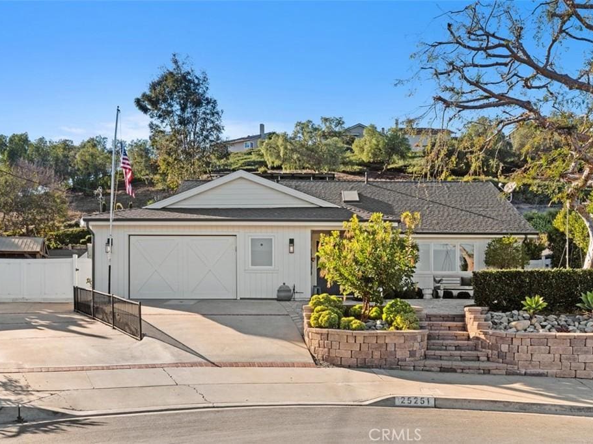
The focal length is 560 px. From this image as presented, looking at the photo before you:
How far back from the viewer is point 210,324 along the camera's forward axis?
13.3 metres

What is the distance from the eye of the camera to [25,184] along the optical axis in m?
37.1

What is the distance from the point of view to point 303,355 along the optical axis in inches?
441

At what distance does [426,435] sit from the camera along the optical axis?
725 centimetres

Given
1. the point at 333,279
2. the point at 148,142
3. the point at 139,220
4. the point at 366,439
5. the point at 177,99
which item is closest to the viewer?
the point at 366,439

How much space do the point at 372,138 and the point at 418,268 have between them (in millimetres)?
35586

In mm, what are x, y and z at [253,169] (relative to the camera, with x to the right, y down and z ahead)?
(-4073, -4943, 52972)

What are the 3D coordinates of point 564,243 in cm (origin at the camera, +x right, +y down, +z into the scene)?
(1180, 94, 2436)

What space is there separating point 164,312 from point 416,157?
141ft

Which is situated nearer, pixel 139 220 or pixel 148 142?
pixel 139 220

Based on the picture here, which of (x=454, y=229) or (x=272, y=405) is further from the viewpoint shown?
(x=454, y=229)

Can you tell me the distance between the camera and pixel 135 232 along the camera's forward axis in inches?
671

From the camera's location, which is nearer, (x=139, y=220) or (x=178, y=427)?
(x=178, y=427)

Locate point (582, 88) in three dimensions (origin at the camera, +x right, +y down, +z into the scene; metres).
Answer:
(6.92, -3.25, 13.41)

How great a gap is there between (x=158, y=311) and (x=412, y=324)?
693cm

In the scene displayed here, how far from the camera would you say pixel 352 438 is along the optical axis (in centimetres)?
704

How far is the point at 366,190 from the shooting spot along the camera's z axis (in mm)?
22788

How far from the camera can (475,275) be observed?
12932 mm

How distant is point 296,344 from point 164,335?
2901 mm

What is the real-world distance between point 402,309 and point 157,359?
16.7 feet

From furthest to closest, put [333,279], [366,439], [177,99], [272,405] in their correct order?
1. [177,99]
2. [333,279]
3. [272,405]
4. [366,439]

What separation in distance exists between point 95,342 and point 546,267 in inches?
687

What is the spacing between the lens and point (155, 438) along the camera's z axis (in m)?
6.84
